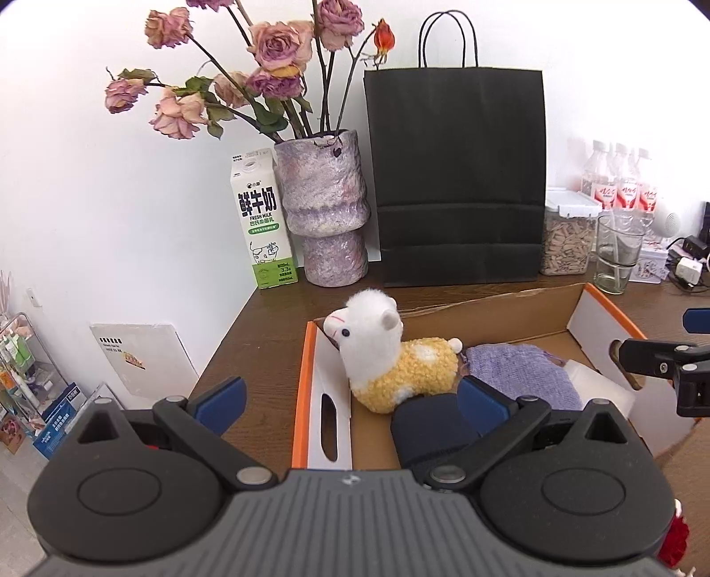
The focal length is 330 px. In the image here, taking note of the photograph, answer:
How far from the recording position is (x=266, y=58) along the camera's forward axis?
11.16 inches

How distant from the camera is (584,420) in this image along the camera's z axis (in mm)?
71

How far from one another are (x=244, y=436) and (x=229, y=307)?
48.3cm

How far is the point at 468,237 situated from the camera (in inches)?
18.28

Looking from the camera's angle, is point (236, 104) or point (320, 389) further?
point (236, 104)

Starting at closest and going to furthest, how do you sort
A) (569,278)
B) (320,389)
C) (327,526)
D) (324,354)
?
(327,526)
(320,389)
(324,354)
(569,278)

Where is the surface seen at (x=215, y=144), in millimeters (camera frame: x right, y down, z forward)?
(-257, -287, 540)

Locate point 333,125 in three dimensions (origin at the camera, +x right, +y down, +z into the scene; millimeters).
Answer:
(-30, -273, 478)

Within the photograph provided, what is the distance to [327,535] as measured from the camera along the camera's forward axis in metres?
0.043

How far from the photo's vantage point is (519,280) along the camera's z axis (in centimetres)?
47.8

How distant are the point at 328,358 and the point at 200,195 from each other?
47.4cm

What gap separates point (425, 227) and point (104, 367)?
123.2 cm

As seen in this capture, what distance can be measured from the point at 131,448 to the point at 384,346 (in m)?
0.222

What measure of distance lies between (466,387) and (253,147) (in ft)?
1.842

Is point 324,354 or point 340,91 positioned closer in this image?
point 324,354

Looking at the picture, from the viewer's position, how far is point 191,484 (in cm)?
5.1

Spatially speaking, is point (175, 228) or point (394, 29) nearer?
point (394, 29)

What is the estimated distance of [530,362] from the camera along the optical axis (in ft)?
0.956

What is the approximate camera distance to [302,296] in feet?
1.746

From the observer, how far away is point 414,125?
0.401 m

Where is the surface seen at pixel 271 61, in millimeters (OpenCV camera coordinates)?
(-88, -257, 286)

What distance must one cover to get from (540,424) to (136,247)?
85.4 centimetres

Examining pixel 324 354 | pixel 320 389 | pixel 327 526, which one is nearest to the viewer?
pixel 327 526
